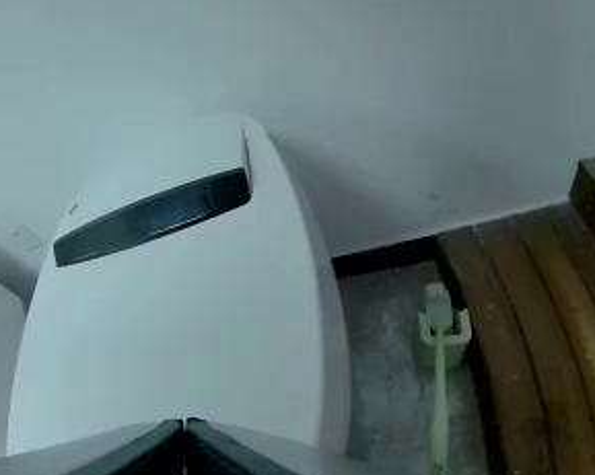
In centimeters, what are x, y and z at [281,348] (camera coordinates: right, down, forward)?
(-1.0, 8.3, 22.8)

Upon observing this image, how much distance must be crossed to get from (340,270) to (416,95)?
0.42m

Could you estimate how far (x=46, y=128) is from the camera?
0.41m

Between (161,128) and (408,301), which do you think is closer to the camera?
(161,128)

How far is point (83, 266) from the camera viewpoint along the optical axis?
0.33 meters

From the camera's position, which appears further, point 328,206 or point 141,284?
point 328,206

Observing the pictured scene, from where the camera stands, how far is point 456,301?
62.9cm

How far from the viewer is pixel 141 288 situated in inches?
11.33

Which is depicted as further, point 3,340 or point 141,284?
point 3,340

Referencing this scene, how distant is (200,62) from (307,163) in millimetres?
241

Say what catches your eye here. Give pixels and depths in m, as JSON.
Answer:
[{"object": "pale green brush", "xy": [439, 369], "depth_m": 0.458}, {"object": "toilet", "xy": [176, 276], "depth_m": 0.285}]

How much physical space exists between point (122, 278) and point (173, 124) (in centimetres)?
27.7

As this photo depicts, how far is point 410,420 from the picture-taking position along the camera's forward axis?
1.851 ft

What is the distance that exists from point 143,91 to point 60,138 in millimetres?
185

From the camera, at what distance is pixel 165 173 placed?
0.34 metres

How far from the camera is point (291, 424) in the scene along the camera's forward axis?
0.645 ft

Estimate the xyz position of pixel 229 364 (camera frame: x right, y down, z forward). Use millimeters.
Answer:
(-49, 100, 228)

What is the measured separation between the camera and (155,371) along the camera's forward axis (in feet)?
0.78
